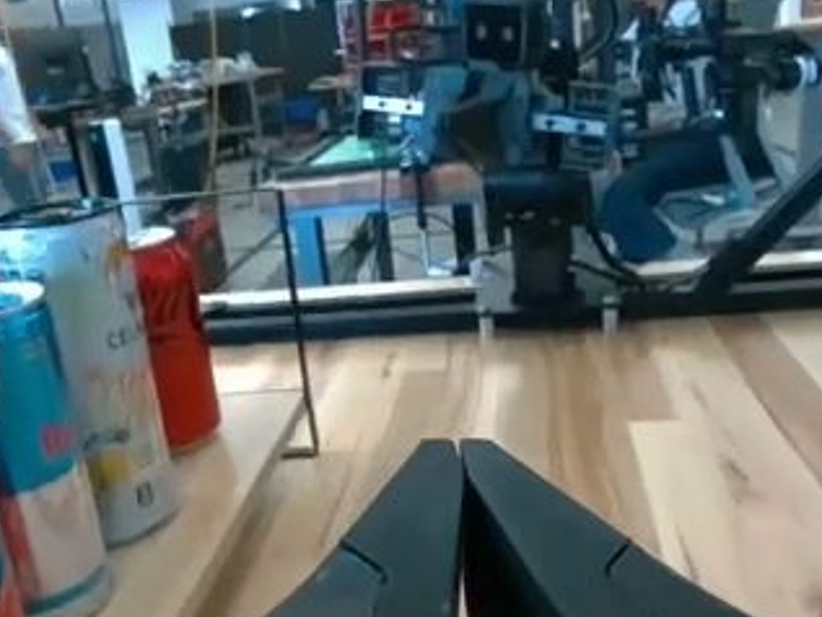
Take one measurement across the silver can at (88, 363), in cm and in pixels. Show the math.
Real span ≈ 15.6 cm
Endpoints: (49, 205), (132, 537)
Span in the image = √((132 - 49)² + (537 - 205)²) = 342 px
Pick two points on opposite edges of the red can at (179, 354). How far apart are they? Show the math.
Real span ≈ 12.2 cm
Endpoints: (158, 230), (195, 441)
Span in the image = √((195 - 158)² + (441 - 230)²) = 214 px
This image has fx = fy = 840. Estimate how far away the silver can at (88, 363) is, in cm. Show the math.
Distance = focal length × real span / span in the image = 840 × 15.6 / 342 = 38.3 cm
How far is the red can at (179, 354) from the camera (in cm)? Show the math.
Distance = focal length × real span / span in the image = 840 × 12.2 / 214 = 47.9 cm
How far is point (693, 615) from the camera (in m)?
0.062
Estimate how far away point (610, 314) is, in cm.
72.7
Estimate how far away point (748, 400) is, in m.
0.564
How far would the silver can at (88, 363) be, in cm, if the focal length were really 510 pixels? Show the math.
Distance = focal length × real span / span in the image = 510 × 15.6 / 342 = 23.3 cm
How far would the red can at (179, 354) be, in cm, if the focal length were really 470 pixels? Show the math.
Distance = focal length × real span / span in the image = 470 × 12.2 / 214 = 26.8 cm
